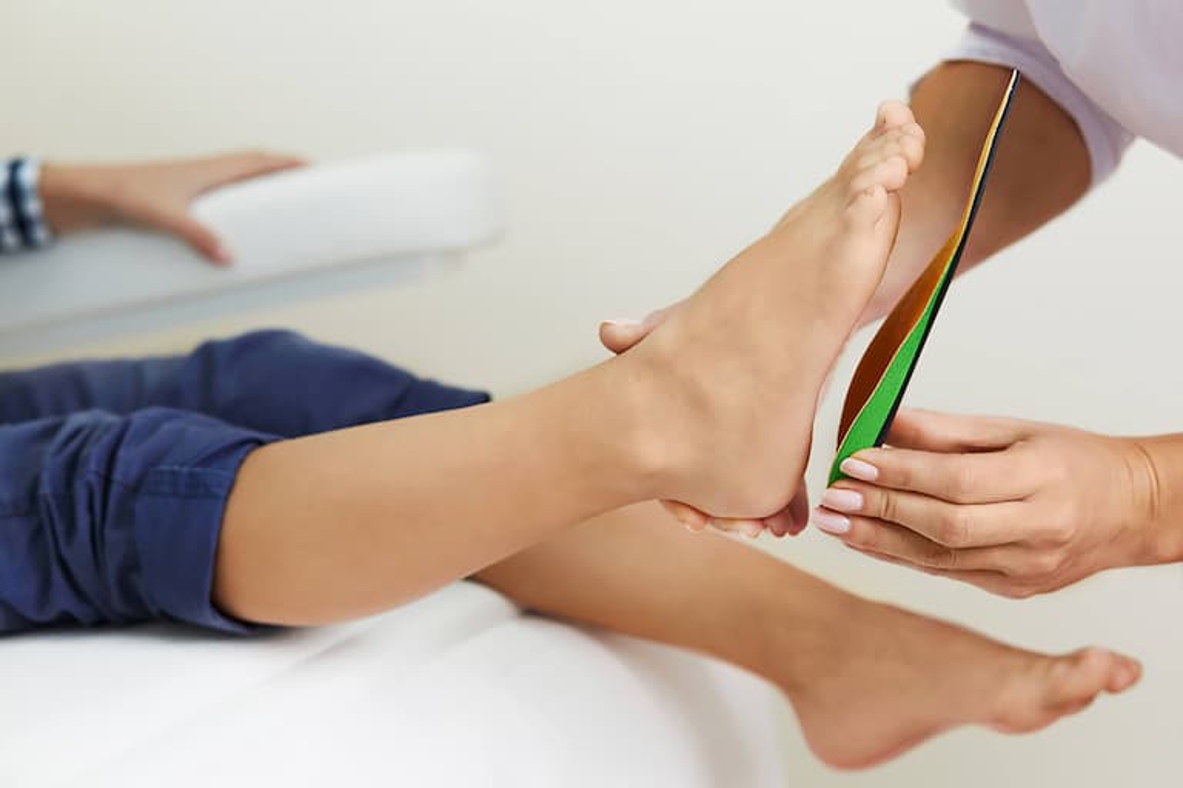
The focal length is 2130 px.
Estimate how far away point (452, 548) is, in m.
1.20
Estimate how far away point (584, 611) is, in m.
1.36
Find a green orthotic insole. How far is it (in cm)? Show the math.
Position in the image: (911, 323)
Opposite edges: (834, 480), (1018, 77)
Size in pixels = √((1018 - 834)² + (480 - 77)²) = 443 px
Physical size ≈ 23.5 cm
Depth = focal length · physical size / size in pixels = 2130 · 23.5 / 443 = 113.0 cm
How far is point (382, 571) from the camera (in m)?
1.20
